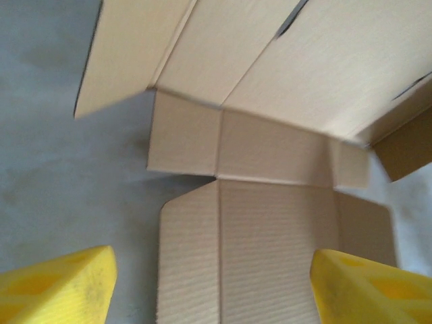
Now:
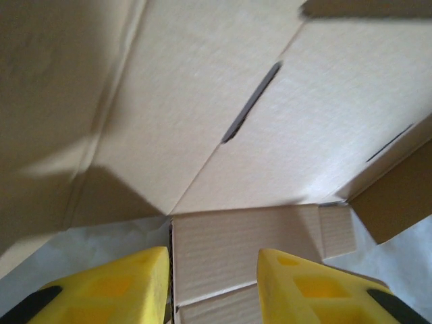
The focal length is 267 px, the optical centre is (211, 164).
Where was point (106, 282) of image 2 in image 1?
on the gripper
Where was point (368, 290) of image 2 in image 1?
on the gripper
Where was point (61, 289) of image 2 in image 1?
on the gripper
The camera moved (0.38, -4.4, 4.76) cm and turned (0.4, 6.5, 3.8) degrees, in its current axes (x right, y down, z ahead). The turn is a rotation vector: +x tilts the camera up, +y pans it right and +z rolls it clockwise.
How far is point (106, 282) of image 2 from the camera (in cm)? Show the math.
Same point in image 1: it moves with the camera, so can't triangulate
Estimated depth: about 7.2 cm
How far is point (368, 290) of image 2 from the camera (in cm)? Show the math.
Same point in image 1: it moves with the camera, so can't triangulate
Estimated depth: about 6.3 cm
